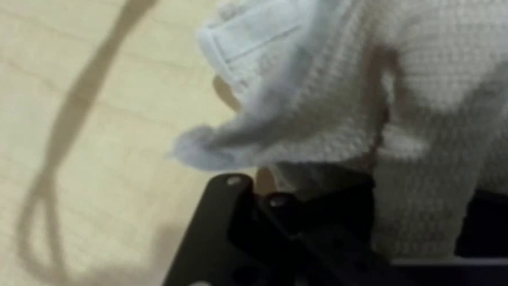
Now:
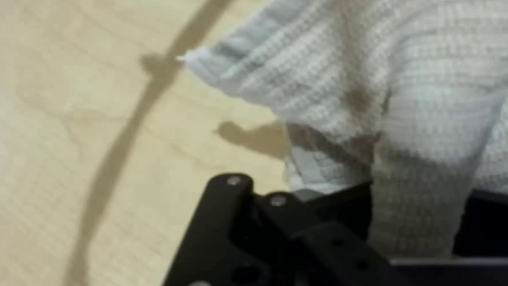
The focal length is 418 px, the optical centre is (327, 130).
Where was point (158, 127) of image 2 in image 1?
[25, 61]
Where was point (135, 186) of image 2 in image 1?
[8, 128]
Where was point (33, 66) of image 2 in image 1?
out of view
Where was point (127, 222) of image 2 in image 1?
[4, 167]
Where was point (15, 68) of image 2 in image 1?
out of view
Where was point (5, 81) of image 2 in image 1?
out of view
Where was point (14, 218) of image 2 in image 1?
out of view
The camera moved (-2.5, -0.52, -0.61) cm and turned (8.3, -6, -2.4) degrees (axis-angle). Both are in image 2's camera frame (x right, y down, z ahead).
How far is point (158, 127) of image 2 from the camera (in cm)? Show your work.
Match in image 1: (25, 61)
Lens distortion: small
Corrected for the turn = (25, 61) rotated by (-8.3, 6, 2.4) degrees = (92, 114)
Disparity in x = 92 - 158 = -66 px
Pixels from centre = 92 - 327 = -235 px
Depth = (focal length × move right - pixels from centre × move ahead) / disparity = (418 × (-2.5) - (-235) × (-0.61)) / (-66) = (-1045 - 143.35) / (-66) = -1188.35 / (-66) = 18.0 cm
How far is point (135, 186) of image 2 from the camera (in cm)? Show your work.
Match in image 1: (8, 128)
Lens distortion: small
Corrected for the turn = (8, 128) rotated by (-8.3, 6, 2.4) degrees = (70, 175)
Disparity in x = 70 - 135 = -65 px
Pixels from centre = 70 - 327 = -257 px
Depth = (focal length × move right - pixels from centre × move ahead) / disparity = (418 × (-2.5) - (-257) × (-0.61)) / (-65) = (-1045 - 156.77) / (-65) = -1201.77 / (-65) = 18.5 cm
